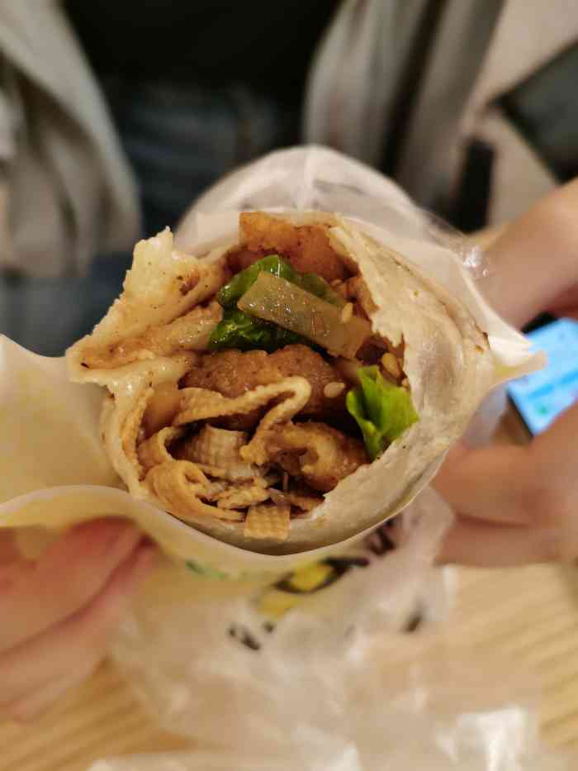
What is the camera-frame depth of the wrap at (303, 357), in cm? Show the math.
Edge pixels: (71, 370), (489, 370)
True span across the view ≈ 10.9 cm
Apparent span = 489 - 71 = 418 px
Focal length ≈ 600 px
Distance from the camera = focal length × true span / apparent span = 600 × 10.9 / 418 = 15.6 cm
